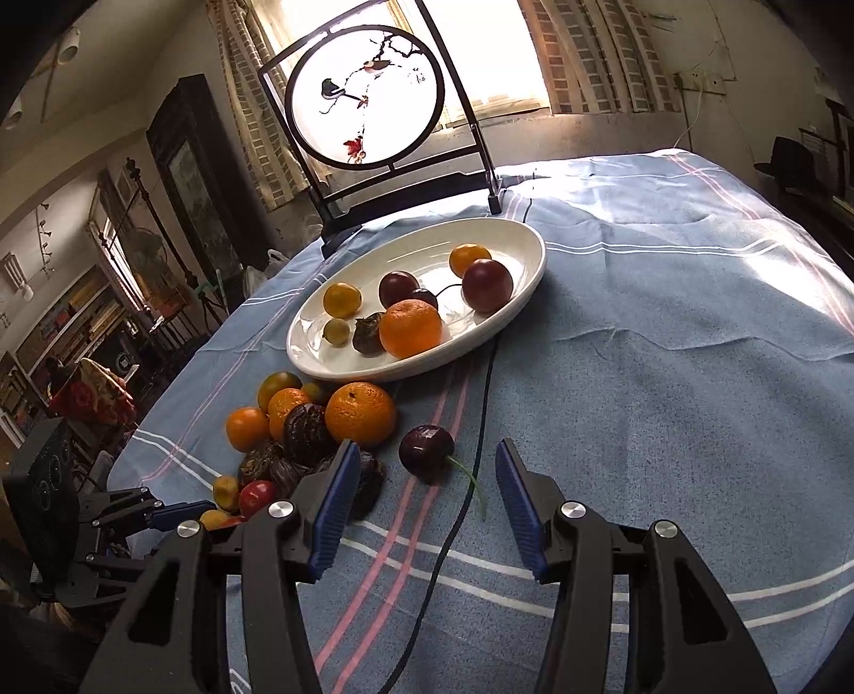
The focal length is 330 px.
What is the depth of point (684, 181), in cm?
34.5
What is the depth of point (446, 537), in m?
0.139
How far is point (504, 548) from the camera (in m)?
0.124
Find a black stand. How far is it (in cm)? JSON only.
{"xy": [369, 96], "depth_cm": 43.4}
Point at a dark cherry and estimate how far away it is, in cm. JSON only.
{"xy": [425, 451], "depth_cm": 16.0}
